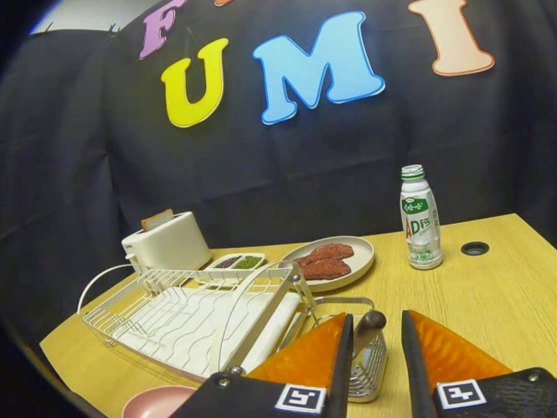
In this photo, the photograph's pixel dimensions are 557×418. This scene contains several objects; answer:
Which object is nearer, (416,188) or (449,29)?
(416,188)

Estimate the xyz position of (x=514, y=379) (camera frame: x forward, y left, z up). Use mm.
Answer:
(44, -64, -63)

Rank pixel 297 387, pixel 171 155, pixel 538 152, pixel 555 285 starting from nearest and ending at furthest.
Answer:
pixel 297 387 < pixel 555 285 < pixel 538 152 < pixel 171 155

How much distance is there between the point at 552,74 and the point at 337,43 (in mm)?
578

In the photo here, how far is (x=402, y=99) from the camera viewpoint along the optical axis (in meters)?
0.55

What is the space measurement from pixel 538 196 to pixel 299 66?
75.3 cm

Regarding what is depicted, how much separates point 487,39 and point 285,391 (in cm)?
80.6

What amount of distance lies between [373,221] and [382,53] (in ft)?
1.64

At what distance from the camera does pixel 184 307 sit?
1.663 feet

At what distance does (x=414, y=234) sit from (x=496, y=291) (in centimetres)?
17.1

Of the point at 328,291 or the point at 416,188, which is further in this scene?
the point at 328,291

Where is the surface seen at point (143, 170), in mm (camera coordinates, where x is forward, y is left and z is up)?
(994, 557, 164)

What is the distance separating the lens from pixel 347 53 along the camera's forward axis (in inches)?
22.90

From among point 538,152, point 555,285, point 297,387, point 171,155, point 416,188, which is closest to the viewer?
point 297,387

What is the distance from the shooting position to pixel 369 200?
2.140 ft

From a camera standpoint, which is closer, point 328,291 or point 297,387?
point 297,387

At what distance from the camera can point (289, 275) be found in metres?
0.39

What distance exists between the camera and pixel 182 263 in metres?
0.67

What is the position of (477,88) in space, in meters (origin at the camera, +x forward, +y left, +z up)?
(0.461, -0.438, 0.341)

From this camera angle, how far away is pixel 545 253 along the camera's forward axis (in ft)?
0.93

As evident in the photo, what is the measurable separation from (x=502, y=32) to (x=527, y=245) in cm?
62.4

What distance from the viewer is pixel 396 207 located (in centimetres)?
62.6

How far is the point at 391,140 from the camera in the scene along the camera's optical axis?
1.939 feet
